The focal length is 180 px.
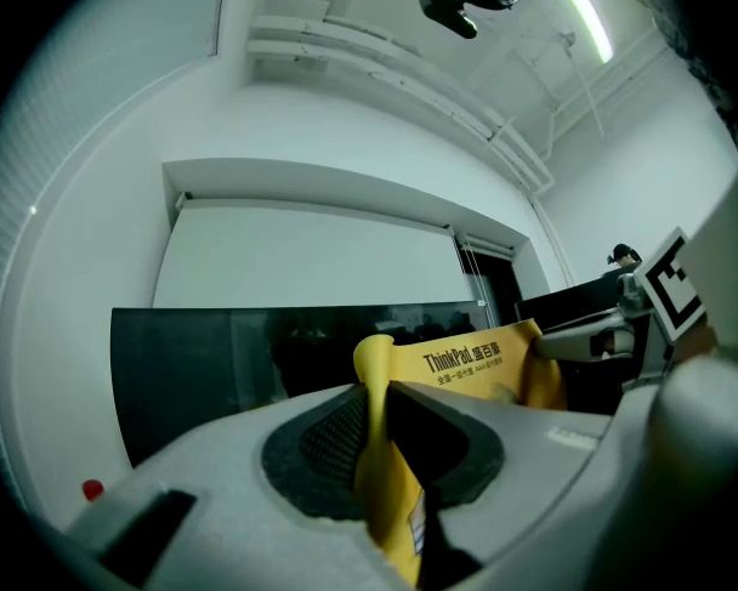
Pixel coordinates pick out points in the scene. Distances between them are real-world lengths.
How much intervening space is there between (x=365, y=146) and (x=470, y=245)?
0.826m

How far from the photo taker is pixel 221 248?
1.600 feet

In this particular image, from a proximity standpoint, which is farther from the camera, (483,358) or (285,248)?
(285,248)

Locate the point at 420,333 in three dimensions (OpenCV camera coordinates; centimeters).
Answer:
(7.6, 5.6, 26.3)

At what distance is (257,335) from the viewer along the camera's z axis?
18.5cm

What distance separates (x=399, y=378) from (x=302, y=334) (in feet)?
0.410

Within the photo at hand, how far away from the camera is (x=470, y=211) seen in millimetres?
860

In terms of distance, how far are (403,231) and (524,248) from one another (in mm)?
1161

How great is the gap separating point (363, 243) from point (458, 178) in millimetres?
813

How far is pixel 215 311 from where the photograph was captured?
0.564ft

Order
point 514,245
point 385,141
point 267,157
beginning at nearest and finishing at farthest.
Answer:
1. point 267,157
2. point 385,141
3. point 514,245

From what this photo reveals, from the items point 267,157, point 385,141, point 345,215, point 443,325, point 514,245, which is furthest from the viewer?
point 514,245

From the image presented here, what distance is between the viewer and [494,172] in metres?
1.502

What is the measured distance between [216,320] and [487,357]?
0.285 m

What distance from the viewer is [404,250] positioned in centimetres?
76.5

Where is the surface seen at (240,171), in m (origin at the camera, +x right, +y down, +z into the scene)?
(-0.441, -0.429, 0.487)

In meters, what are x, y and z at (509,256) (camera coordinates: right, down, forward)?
(1.138, -0.318, 1.264)

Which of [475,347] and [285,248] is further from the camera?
[285,248]

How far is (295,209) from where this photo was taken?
0.631 m

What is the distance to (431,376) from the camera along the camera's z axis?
0.449 ft

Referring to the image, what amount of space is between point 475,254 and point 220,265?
4.455 feet

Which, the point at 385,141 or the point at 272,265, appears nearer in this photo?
the point at 272,265

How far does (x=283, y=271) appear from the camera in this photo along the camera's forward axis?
0.546 m
